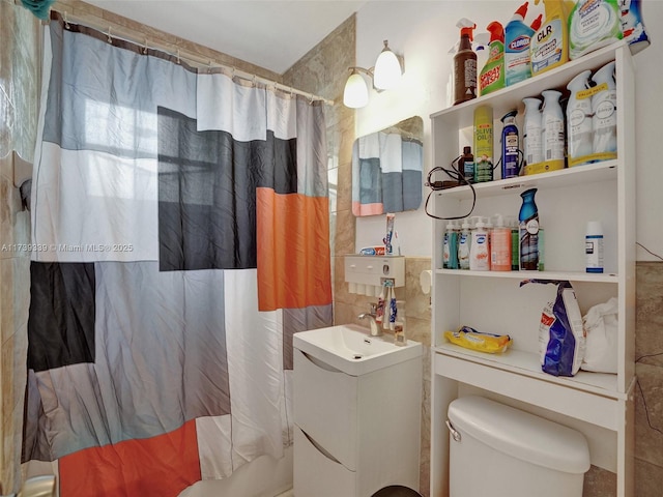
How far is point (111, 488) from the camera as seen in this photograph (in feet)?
4.24

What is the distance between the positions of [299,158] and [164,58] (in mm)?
768

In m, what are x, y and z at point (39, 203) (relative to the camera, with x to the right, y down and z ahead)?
(-1.07, -0.16, 1.16)

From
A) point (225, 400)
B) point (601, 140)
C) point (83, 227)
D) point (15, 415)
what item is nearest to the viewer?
point (601, 140)

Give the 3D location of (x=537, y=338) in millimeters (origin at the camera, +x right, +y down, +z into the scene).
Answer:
(674, 294, 1041)

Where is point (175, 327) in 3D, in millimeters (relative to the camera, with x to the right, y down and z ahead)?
(-707, 359, 1440)

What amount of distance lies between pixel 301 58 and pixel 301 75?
0.34 feet

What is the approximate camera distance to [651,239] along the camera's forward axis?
0.83 m

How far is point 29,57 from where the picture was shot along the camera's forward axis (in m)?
1.06

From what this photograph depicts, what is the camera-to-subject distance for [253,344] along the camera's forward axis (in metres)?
1.63

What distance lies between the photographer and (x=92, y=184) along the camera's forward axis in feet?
4.21

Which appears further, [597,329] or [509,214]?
[509,214]

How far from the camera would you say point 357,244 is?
177 centimetres

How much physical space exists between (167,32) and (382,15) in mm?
1285

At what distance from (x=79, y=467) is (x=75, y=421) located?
181mm

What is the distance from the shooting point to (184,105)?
4.86ft

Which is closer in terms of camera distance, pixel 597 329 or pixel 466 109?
pixel 597 329

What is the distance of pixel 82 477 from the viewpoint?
4.09 ft

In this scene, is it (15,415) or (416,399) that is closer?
(15,415)

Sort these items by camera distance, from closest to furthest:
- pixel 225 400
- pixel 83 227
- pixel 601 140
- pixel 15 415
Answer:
pixel 601 140 < pixel 15 415 < pixel 83 227 < pixel 225 400

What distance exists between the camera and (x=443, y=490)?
1179mm

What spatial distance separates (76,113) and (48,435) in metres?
1.23

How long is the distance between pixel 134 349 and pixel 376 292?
3.60ft
